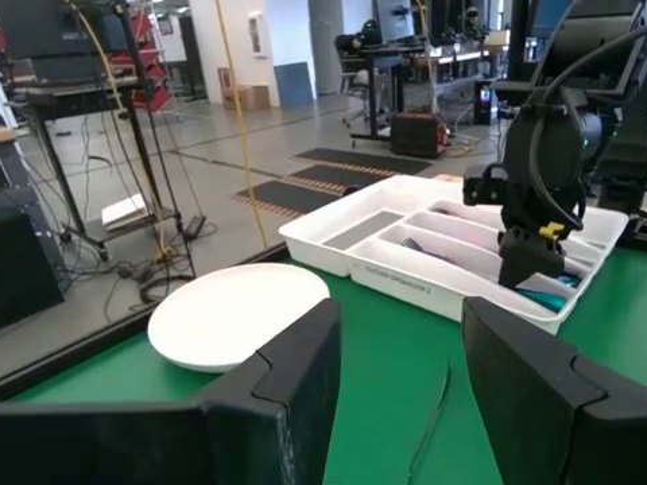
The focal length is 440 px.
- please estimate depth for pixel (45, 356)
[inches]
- 18.4in
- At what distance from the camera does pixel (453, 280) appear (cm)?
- 47.6cm
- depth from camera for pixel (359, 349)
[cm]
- 43.7cm
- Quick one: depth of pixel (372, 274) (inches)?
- 20.4in
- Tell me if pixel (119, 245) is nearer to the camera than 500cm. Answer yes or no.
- Yes
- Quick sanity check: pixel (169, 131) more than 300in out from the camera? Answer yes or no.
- No
